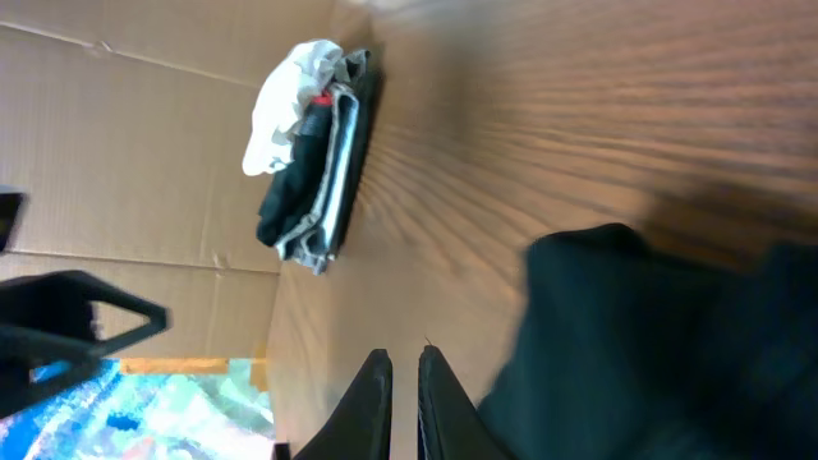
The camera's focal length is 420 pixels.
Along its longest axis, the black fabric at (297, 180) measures 7.4 inches.
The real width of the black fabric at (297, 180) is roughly 1.9 inches.
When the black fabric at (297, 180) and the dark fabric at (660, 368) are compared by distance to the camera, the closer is the dark fabric.
